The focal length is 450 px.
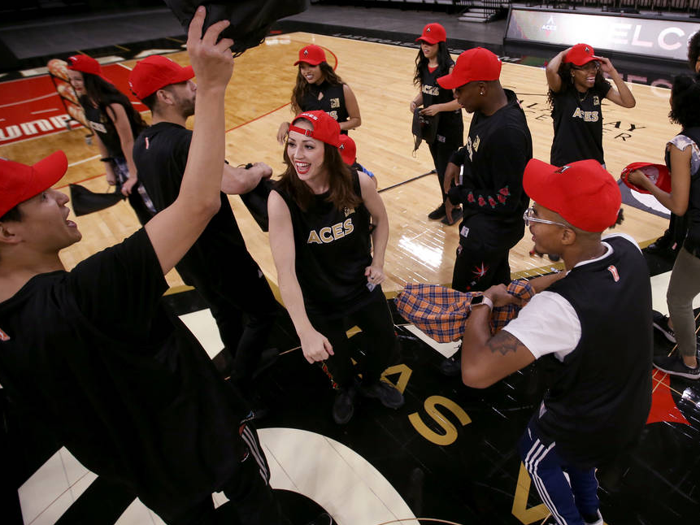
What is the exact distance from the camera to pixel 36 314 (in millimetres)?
1156

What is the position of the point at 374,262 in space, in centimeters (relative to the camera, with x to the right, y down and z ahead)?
(13, 0, 236)

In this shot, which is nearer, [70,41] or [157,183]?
[157,183]

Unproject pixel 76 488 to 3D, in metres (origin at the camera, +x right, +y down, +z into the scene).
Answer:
(-1.54, 1.27, 2.61)

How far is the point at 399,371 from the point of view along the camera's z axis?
3.04 meters

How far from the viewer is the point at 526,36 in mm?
10302

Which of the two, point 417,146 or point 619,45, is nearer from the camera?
point 417,146

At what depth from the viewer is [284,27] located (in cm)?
1563

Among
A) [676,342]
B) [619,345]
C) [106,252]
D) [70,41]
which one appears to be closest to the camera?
[106,252]

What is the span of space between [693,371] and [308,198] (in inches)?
102

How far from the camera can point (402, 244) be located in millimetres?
4383

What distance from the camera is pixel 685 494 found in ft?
7.12

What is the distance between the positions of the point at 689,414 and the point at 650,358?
1.57 m

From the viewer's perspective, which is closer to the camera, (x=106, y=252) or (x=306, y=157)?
(x=106, y=252)

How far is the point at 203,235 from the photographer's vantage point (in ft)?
7.91

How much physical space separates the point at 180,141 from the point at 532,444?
6.94 feet

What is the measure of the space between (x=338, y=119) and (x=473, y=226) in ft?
6.81

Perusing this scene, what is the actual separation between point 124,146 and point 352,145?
7.53 ft

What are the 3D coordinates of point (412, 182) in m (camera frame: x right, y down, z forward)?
(0.78, -0.99, 5.42)

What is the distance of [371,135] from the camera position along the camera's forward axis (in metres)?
6.74

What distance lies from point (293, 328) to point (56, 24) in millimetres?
22722

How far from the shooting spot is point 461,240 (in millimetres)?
2748

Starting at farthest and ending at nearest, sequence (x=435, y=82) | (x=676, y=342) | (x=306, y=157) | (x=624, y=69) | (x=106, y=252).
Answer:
1. (x=624, y=69)
2. (x=435, y=82)
3. (x=676, y=342)
4. (x=306, y=157)
5. (x=106, y=252)
